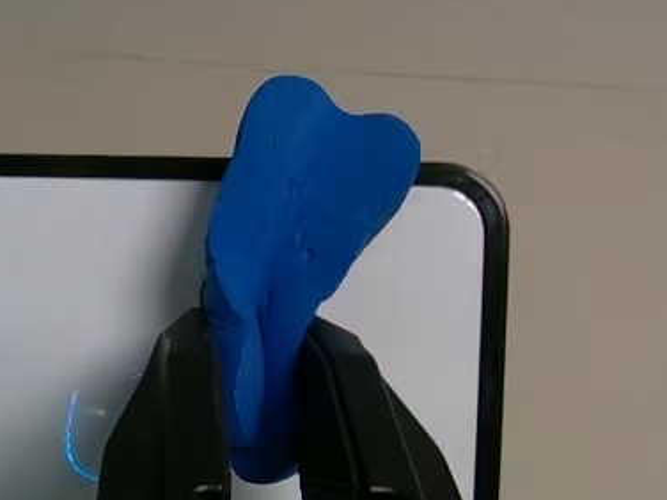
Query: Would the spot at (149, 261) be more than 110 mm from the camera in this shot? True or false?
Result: true
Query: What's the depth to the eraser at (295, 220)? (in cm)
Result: 13.0
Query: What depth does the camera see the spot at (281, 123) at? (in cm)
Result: 13.1
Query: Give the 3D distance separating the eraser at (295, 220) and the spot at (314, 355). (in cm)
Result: 2.6
